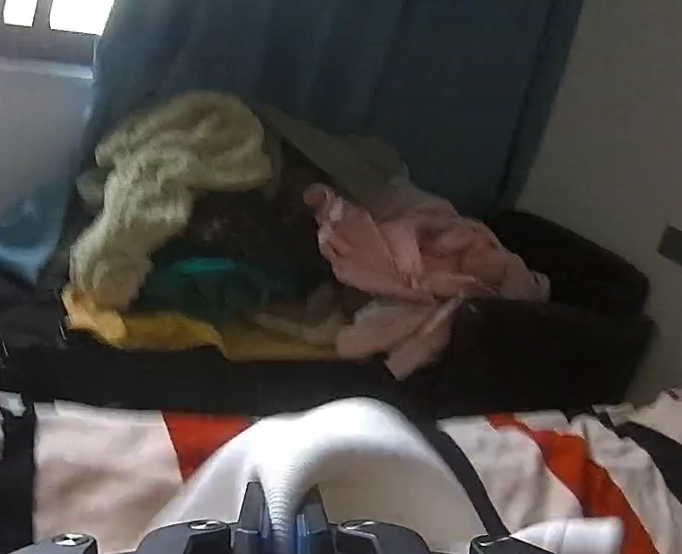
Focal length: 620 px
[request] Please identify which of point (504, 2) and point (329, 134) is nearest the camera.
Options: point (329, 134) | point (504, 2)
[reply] point (329, 134)
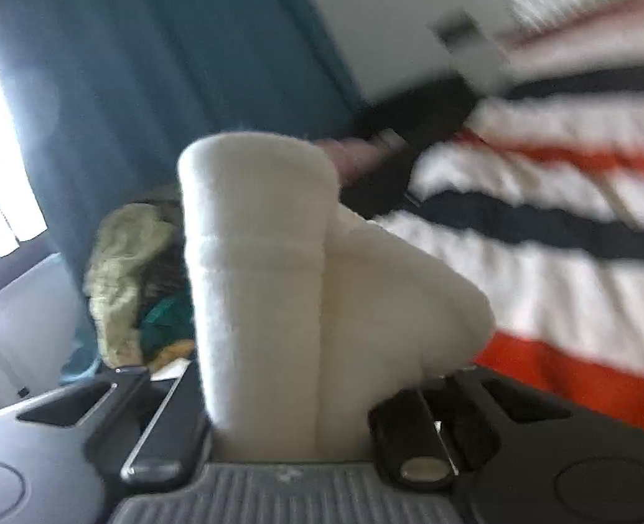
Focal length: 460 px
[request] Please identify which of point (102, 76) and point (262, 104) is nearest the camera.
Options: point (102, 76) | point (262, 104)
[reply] point (102, 76)
